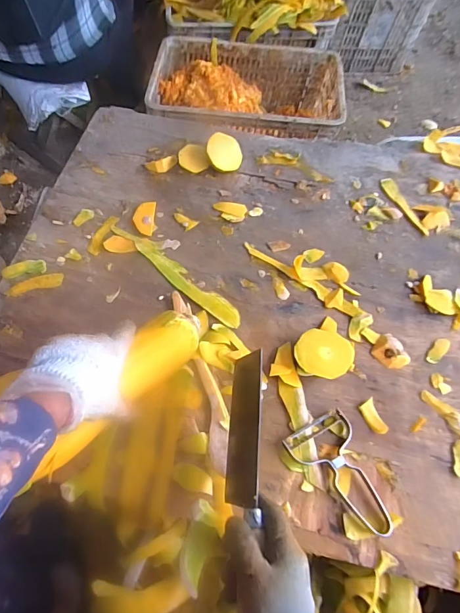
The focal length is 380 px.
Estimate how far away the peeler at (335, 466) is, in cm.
47.5
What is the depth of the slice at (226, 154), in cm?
70.4
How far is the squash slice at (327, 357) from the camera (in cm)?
54.0
